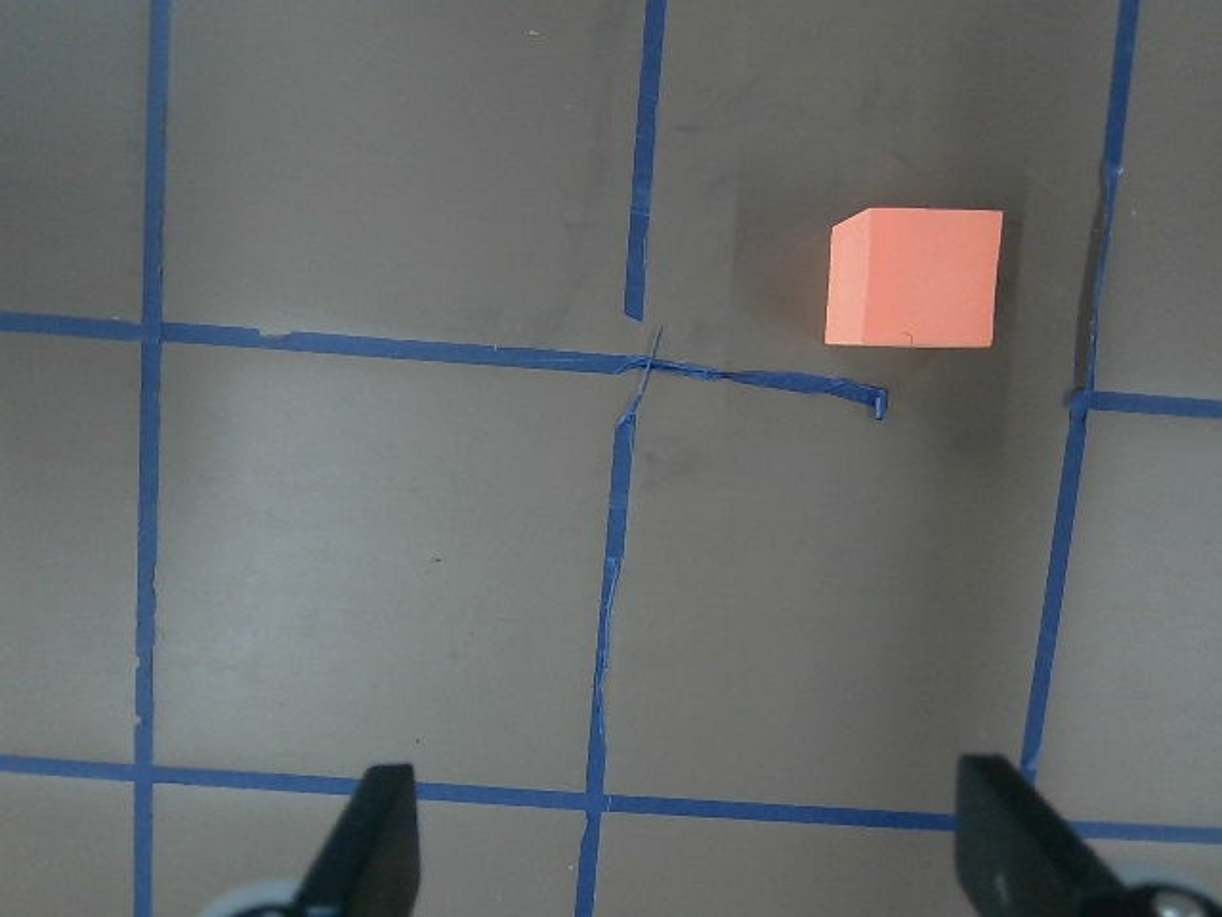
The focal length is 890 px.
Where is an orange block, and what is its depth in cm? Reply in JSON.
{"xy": [913, 272], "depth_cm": 39.5}
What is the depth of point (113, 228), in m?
0.443
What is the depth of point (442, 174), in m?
0.443
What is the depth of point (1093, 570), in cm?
47.4
